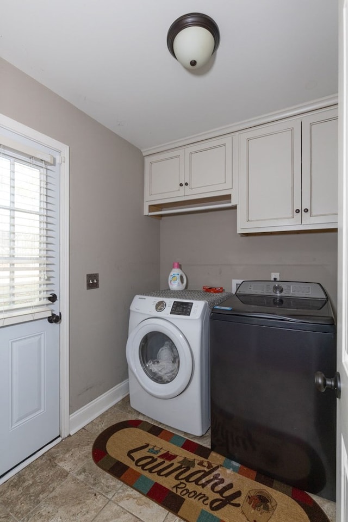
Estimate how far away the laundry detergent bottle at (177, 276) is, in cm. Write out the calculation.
Opposite edges: (177, 262), (177, 290)
Actual size ≈ 28.0 cm
Apparent size = 290 - 262 = 28 px
Focal length ≈ 250 px
Distance from the camera = focal length · actual size / apparent size = 250 · 28.0 / 28 = 250.0 cm
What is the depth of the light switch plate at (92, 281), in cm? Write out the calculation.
Opposite edges: (92, 273), (92, 289)
Actual size ≈ 12.7 cm
Apparent size = 289 - 273 = 16 px
Distance from the camera = focal length · actual size / apparent size = 250 · 12.7 / 16 = 198.4 cm
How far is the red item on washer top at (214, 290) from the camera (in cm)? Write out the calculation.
Opposite edges: (202, 289), (223, 290)
Actual size ≈ 20.0 cm
Apparent size = √((223 - 202)² + (290 - 289)²) = 21 px
Distance from the camera = focal length · actual size / apparent size = 250 · 20.0 / 21 = 238.1 cm
